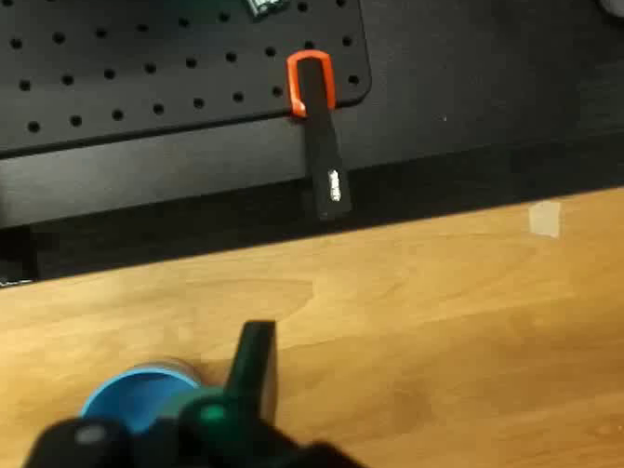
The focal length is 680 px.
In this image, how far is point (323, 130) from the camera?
0.433m

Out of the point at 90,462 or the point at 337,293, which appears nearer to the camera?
the point at 90,462

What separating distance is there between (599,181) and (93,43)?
112.3 centimetres

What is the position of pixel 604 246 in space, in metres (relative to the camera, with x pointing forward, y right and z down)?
(0.486, 0.210, 0.009)

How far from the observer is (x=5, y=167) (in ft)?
1.444

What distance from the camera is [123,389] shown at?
0.436m

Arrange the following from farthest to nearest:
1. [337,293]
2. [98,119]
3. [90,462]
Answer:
[337,293] > [98,119] > [90,462]

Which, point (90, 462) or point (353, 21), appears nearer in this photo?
point (90, 462)

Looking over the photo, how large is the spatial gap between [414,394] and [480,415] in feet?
0.170

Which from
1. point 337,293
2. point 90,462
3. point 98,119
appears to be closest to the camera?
point 90,462

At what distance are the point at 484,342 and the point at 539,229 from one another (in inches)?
3.52

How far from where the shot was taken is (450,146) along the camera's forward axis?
0.469m

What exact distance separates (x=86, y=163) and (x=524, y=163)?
101.5cm

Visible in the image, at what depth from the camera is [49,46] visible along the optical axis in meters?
0.431

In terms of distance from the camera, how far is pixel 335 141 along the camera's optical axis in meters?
0.431

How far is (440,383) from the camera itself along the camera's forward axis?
475 mm

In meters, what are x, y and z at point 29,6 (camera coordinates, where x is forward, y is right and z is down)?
(0.429, -0.172, -0.138)

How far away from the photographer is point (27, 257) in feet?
1.677

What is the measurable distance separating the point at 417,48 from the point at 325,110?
8.2 centimetres

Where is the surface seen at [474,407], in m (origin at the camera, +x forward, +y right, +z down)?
(0.478, 0.116, 0.124)

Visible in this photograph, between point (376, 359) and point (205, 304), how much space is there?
12.3 cm

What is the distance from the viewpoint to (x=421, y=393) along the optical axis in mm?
473

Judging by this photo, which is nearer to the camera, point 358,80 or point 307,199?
point 358,80
